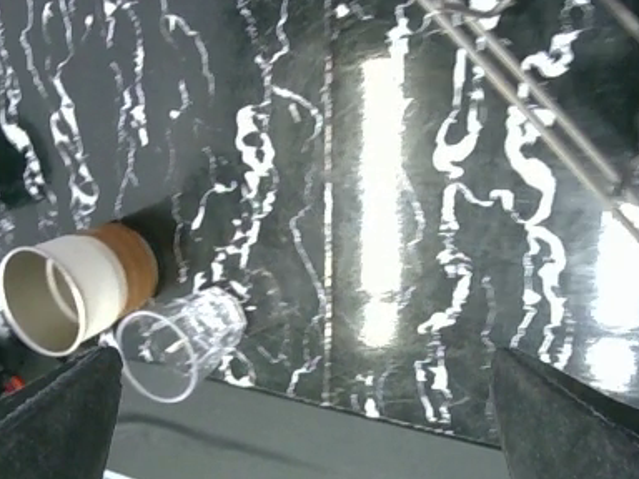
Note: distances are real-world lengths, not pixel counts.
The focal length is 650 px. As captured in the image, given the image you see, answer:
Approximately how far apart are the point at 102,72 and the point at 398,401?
30.5 cm

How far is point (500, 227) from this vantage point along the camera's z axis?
36.6cm

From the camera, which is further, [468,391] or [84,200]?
[84,200]

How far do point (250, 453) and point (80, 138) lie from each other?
10.62 inches

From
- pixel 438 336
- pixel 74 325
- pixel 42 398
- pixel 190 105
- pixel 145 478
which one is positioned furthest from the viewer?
pixel 145 478

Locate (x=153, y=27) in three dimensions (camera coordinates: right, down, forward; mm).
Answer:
(-108, -138, 431)

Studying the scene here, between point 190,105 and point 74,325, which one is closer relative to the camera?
point 190,105

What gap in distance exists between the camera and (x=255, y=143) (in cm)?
42.1

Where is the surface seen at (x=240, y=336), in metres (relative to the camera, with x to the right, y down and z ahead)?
(-0.057, 0.070, 0.465)

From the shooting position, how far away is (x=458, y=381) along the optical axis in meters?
0.40

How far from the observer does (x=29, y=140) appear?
0.51 m

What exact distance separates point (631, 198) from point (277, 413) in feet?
0.91

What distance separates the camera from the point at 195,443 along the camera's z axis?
1.696 feet

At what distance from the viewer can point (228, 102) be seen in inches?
16.60

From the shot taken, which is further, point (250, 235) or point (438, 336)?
point (250, 235)

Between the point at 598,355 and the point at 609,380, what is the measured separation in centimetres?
1.6

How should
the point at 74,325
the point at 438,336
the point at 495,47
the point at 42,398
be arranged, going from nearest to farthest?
the point at 42,398, the point at 495,47, the point at 438,336, the point at 74,325

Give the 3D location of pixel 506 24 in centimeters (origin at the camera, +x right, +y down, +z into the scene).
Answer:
(9.5, -10.9, 33.8)

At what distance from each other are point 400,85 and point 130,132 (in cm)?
20.1

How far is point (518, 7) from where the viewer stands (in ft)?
1.09

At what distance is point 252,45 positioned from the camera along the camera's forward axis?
1.323ft

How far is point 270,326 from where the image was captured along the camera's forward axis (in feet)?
1.49

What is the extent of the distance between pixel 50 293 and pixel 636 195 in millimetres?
389
